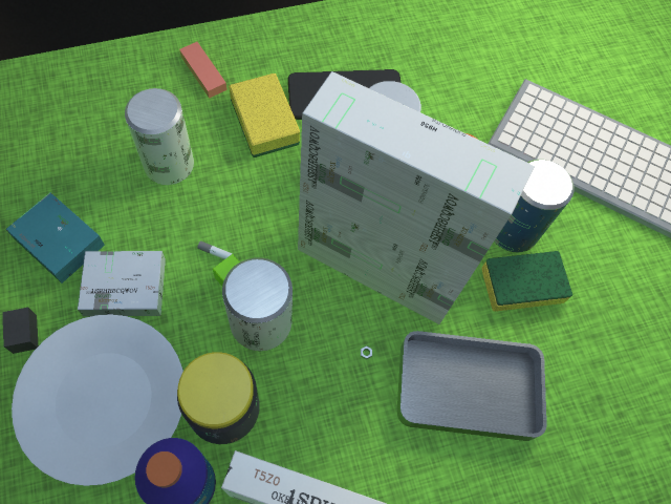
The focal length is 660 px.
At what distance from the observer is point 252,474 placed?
0.629 metres

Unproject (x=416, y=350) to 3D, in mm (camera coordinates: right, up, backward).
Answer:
(96, -116, -788)

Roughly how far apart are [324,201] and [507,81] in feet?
1.400

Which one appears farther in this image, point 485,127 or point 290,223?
point 485,127

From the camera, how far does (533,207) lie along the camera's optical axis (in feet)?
2.459

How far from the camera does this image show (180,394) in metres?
0.653

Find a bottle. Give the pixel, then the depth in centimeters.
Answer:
(174,474), 58.6 centimeters

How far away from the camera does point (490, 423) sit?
0.757 metres

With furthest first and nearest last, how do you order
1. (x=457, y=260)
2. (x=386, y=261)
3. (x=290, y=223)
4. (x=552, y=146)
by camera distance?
1. (x=552, y=146)
2. (x=290, y=223)
3. (x=386, y=261)
4. (x=457, y=260)

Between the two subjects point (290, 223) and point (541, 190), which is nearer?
point (541, 190)

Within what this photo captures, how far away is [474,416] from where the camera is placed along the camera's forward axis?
760 mm

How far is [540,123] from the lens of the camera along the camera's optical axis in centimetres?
92.2

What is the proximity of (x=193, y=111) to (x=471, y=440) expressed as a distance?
0.559m

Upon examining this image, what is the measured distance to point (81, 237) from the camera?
791mm

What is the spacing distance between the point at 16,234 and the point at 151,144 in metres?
0.201

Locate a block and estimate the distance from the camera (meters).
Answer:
(20, 330), 0.739 meters

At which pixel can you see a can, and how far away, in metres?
[258,303], 0.685 metres

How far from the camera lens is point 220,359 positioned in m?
0.671

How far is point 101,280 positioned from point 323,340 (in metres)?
0.272

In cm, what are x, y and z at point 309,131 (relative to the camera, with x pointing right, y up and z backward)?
(-2.3, 10.8, -59.6)
